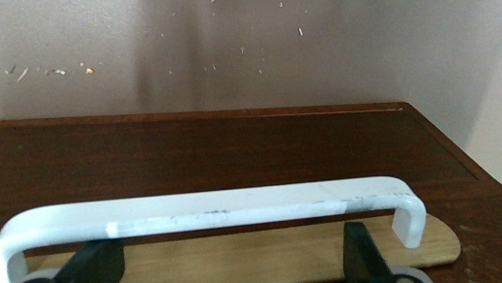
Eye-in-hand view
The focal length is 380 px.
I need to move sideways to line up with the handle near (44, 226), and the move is 0.06 metres left.
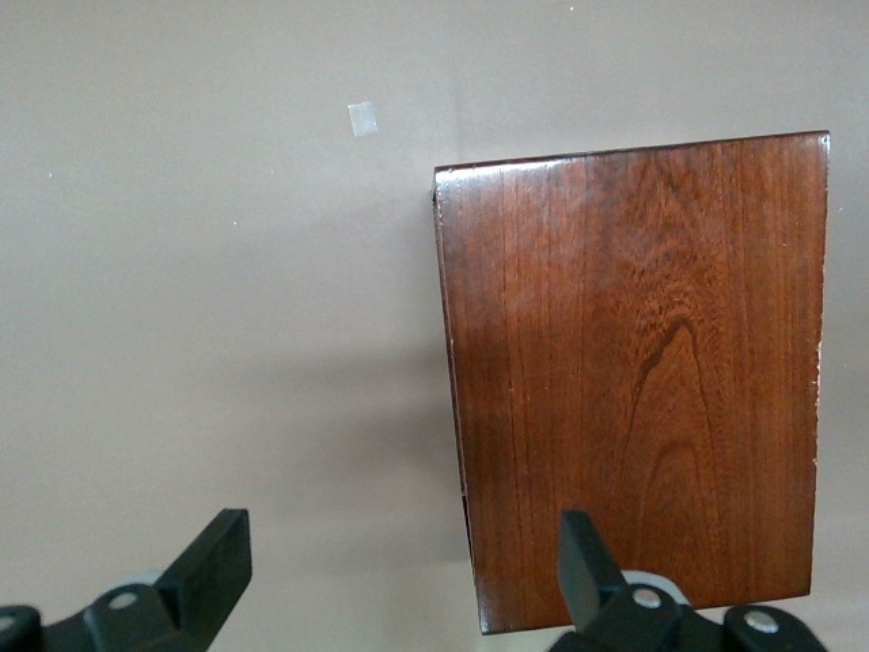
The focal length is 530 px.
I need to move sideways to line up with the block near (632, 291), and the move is 0.14 metres right.
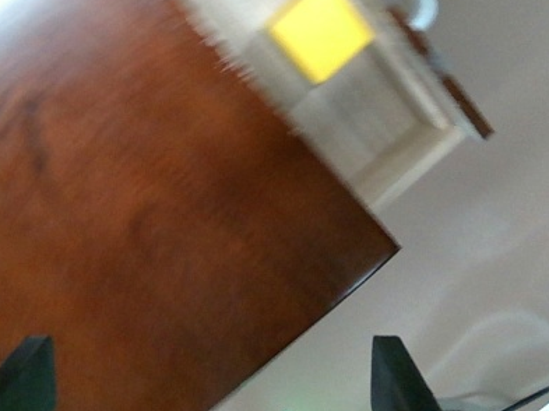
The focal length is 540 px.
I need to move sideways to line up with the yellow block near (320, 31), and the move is 0.06 metres right.
